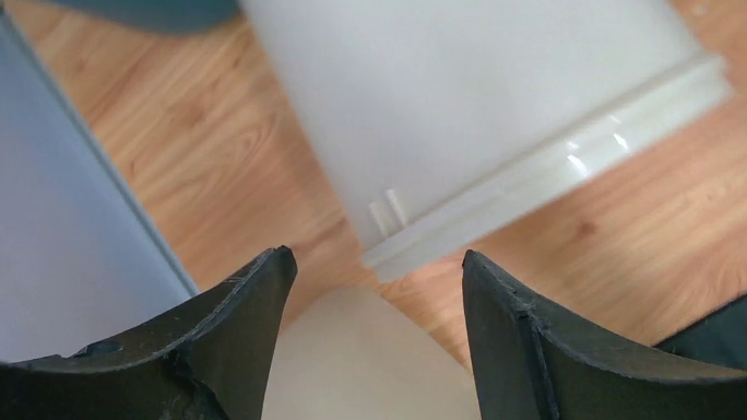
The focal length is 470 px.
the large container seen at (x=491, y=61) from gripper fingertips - 11cm
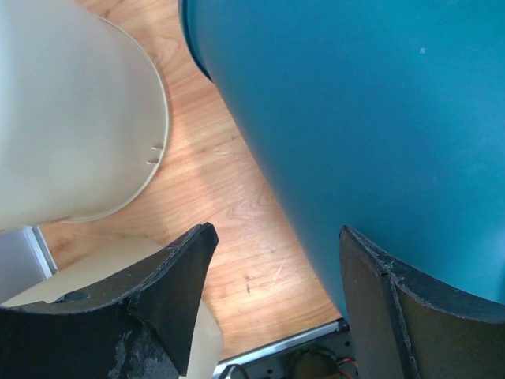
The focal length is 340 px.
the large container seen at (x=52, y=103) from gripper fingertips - 17cm
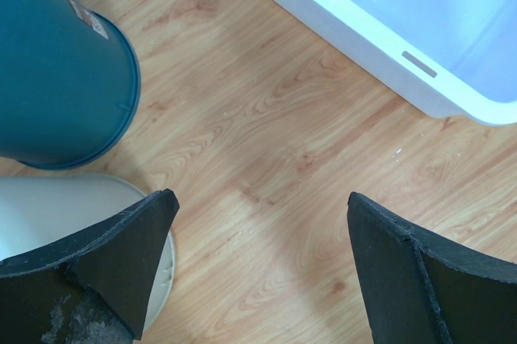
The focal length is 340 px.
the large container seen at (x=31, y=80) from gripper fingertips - 28cm
